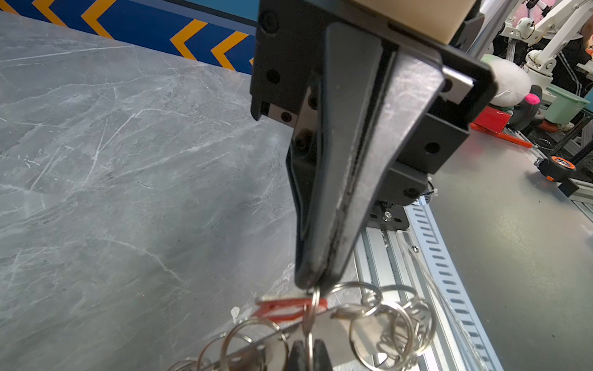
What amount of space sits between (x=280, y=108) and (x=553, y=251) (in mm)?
494

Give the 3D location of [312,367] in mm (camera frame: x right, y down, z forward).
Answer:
(5, 49, 76)

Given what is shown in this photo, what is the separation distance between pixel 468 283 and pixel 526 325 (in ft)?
0.224

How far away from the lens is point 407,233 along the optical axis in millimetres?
347

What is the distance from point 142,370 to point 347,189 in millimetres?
202

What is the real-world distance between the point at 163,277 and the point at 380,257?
0.741ft

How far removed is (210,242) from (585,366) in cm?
41.4

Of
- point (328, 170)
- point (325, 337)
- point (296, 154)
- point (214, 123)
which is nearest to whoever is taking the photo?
point (328, 170)

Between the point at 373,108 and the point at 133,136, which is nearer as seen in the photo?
the point at 373,108

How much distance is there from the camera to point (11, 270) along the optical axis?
0.215m

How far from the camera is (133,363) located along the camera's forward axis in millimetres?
189

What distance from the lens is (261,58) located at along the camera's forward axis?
12.6 cm

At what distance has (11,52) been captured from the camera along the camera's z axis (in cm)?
42.2

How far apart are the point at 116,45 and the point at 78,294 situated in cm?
46.4

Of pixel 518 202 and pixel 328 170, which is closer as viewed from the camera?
pixel 328 170

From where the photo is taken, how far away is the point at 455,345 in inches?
9.84

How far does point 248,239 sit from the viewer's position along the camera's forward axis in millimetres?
284

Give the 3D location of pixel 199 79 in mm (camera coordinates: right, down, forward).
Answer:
(-172, -174, 501)

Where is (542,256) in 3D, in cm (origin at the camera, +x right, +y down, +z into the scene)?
(36.4, 9.8, 37.7)

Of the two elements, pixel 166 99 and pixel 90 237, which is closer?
pixel 90 237

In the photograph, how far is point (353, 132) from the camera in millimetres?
83

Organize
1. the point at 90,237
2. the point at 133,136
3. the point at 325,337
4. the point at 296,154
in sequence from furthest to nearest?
the point at 133,136 > the point at 90,237 > the point at 296,154 > the point at 325,337

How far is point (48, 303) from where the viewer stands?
0.204 metres
